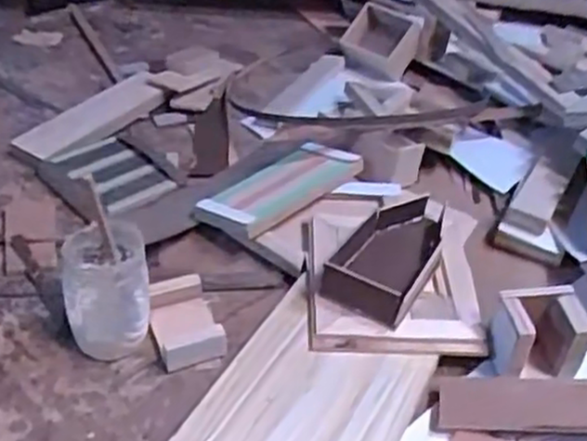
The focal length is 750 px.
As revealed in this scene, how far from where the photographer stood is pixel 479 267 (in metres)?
0.755

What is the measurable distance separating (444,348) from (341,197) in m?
0.220

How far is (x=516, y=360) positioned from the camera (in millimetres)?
588

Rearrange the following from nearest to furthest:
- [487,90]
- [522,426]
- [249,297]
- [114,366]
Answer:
[522,426], [114,366], [249,297], [487,90]

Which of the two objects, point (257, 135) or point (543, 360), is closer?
point (543, 360)

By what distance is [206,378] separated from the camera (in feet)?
1.939

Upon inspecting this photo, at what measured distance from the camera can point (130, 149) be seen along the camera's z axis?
814 mm

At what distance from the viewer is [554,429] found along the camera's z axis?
549 millimetres

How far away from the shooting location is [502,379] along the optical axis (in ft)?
1.931

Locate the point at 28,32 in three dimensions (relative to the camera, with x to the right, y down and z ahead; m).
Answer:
(-0.355, -0.252, 1.026)

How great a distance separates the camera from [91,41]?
1.025m

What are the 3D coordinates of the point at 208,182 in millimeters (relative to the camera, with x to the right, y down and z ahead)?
(-90, -41, 803)

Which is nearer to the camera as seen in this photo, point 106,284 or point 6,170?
point 106,284

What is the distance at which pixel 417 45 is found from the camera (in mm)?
959

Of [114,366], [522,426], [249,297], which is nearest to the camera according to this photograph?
[522,426]

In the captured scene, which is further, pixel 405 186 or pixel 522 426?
pixel 405 186

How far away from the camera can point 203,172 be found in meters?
0.816

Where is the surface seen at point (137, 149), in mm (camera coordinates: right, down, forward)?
(-167, -77, 815)

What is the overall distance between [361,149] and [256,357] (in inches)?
11.32

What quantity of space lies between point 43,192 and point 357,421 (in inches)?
16.11

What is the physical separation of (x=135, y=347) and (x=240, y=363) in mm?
88

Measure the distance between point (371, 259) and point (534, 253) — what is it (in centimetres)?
18.0

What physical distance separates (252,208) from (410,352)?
0.684 feet
